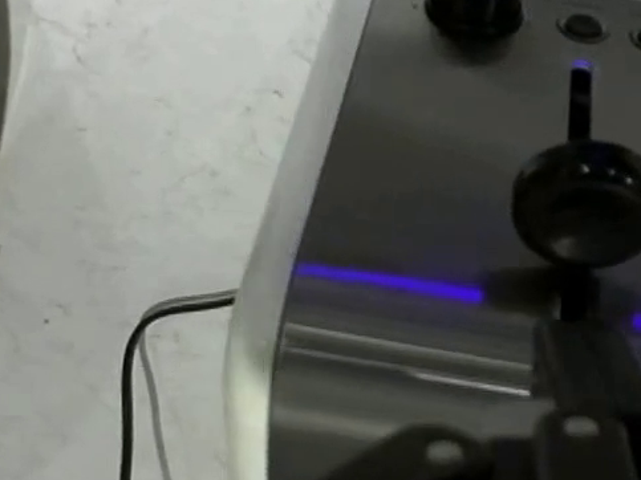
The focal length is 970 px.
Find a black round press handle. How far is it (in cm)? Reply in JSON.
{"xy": [588, 188], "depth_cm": 20.2}
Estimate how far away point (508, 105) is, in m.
0.27
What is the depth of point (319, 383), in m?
0.21
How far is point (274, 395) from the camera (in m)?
0.21
